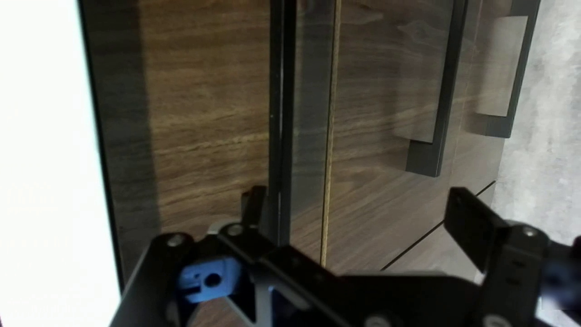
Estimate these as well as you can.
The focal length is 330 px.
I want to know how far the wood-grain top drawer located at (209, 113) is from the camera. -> 17.3 cm
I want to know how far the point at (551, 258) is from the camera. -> 10.8 cm
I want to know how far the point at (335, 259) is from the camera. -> 29.7 cm
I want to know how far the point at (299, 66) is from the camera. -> 21.2 cm
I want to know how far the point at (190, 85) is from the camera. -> 16.2 cm
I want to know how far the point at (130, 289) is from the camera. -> 8.7 cm
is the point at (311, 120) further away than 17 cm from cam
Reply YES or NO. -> YES
